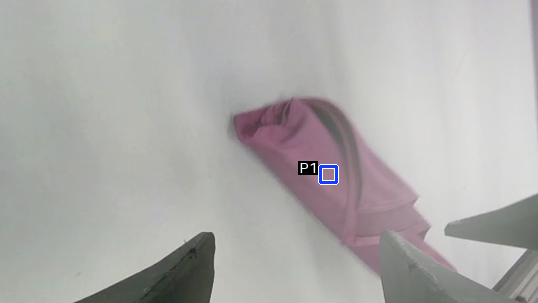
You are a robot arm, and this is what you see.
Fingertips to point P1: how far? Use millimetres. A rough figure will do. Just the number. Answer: 128
